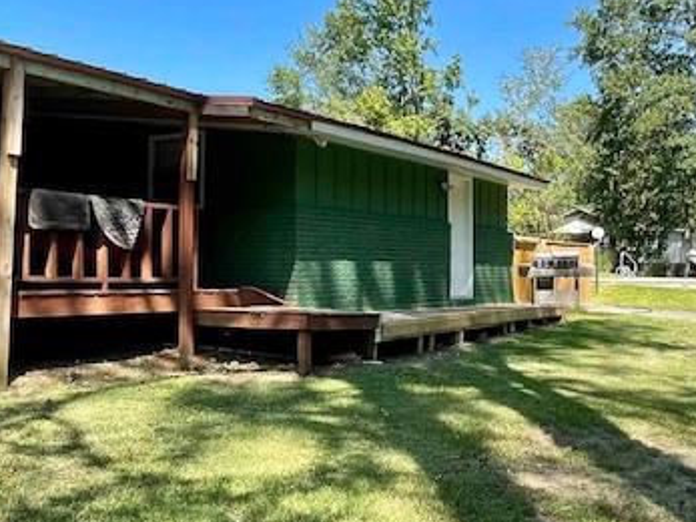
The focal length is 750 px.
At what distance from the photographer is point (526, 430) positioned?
199 inches

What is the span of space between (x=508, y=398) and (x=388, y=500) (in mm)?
2596

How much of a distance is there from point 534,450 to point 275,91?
3295 centimetres

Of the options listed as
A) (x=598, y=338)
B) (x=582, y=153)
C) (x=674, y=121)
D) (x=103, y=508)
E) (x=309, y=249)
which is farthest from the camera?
(x=582, y=153)

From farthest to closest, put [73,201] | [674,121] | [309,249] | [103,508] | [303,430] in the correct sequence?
[674,121] → [309,249] → [73,201] → [303,430] → [103,508]

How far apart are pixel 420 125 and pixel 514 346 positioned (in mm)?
21825

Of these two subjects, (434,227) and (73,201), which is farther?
(434,227)

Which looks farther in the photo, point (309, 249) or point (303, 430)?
point (309, 249)

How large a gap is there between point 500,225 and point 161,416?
812cm

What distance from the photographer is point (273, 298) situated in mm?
7579

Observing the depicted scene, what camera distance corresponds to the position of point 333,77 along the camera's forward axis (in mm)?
34223

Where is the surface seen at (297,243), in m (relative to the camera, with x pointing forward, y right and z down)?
(8.19, -0.51, -0.19)

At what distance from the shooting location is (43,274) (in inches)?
288

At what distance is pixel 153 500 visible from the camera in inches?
150

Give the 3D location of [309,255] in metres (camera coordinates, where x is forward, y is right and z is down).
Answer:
(8.33, -0.39, -0.06)

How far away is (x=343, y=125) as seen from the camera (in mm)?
7864

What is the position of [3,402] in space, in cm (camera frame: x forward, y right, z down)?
(574, -240, 100)

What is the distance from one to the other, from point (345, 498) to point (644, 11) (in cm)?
2704

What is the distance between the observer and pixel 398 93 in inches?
1252

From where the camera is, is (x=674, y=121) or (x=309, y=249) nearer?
(x=309, y=249)

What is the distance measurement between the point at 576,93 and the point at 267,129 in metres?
28.8

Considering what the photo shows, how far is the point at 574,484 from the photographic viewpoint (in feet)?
13.0

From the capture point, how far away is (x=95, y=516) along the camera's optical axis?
3.59 metres
